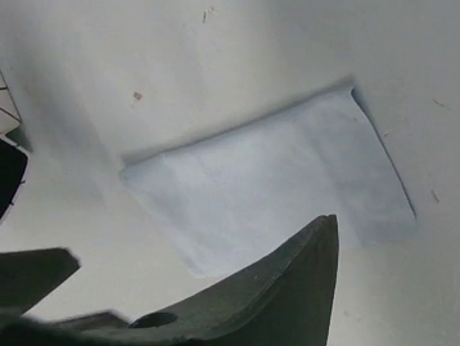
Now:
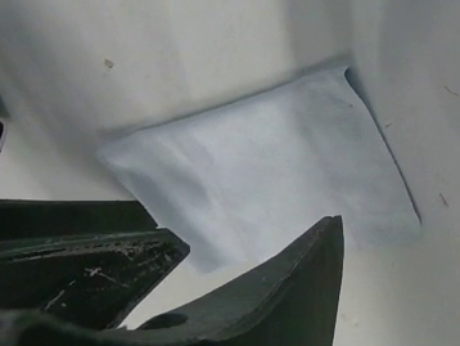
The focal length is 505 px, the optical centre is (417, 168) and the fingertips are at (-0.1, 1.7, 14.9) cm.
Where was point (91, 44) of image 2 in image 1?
[121, 79]
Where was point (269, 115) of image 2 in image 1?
[283, 132]
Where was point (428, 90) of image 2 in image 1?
[420, 103]
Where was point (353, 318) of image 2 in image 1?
[354, 313]
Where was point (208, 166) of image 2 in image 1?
[225, 181]
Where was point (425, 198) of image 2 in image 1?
[419, 196]
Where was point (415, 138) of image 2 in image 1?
[410, 144]
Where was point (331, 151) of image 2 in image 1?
[337, 160]
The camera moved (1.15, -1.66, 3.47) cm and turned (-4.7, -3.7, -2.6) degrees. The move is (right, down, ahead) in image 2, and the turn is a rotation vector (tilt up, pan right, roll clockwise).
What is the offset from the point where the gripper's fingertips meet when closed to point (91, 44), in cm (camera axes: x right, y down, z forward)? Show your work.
In image 1: (121, 79)
Lens distortion: small
Without the rotation = (121, 79) rotated by (4.7, 3.7, 2.6) degrees = (163, 27)
Parallax in x = 163 - 91 = 72 px
Pixels from centre = 163 - 417 = -254 px
Depth = (focal length × move right - pixels from centre × move ahead) / parallax = (505 × 1.15 - (-254) × 3.47) / 72 = (580.75 - (-881.38)) / 72 = 1462.13 / 72 = 20.3 cm
Right of the camera ≈ -13.3 cm
Down from the camera ≈ -5.1 cm
Offset = (right, down, depth) - fingertips = (-13.3, -5.1, 20.3) - (-0.1, 1.7, 14.9) = (-13.2, -6.8, 5.4) cm
Between the fingers? no
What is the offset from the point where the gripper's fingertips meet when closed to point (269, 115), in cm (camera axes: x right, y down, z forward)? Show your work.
In image 1: (283, 132)
Lens distortion: small
Without the rotation = (283, 132) rotated by (4.7, 3.7, 2.6) degrees = (319, 86)
Parallax in x = 319 - 269 = 50 px
Pixels from centre = 319 - 417 = -98 px
Depth = (focal length × move right - pixels from centre × move ahead) / parallax = (505 × 1.15 - (-98) × 3.47) / 50 = (580.75 - (-340.06)) / 50 = 920.81 / 50 = 18.4 cm
Right of the camera = (x - centre x) × depth / focal length = (269 - 417) × 18.4 / 505 = -5.4 cm
Down from the camera = (y - centre y) × depth / focal length = (115 - 168) × 18.4 / 505 = -1.9 cm
Offset = (right, down, depth) - fingertips = (-5.4, -1.9, 18.4) - (-0.1, 1.7, 14.9) = (-5.3, -3.6, 3.5) cm
Between the fingers? no
